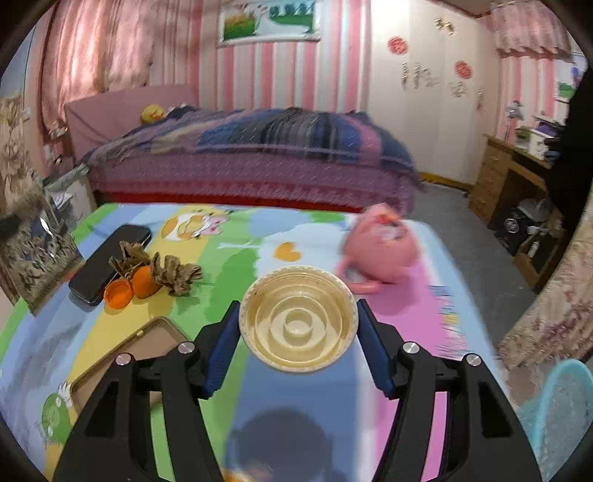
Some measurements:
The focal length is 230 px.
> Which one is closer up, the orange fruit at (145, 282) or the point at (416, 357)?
point at (416, 357)
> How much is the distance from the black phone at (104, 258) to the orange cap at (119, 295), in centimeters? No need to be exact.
8
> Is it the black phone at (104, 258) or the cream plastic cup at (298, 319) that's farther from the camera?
black phone
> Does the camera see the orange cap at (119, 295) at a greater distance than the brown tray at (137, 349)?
yes
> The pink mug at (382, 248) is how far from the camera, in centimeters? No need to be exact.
22
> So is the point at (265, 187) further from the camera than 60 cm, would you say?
yes
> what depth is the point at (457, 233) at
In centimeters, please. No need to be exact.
131
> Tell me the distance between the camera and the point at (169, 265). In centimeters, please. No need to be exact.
22
